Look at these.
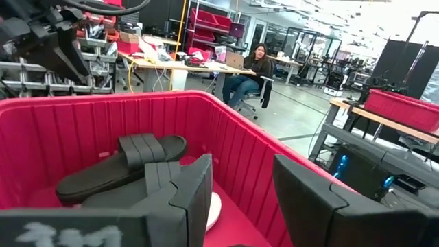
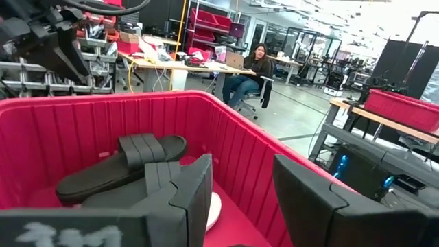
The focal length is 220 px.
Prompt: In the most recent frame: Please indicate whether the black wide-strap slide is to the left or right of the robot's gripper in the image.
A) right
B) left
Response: B) left

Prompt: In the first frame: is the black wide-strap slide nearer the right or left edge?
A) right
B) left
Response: B) left

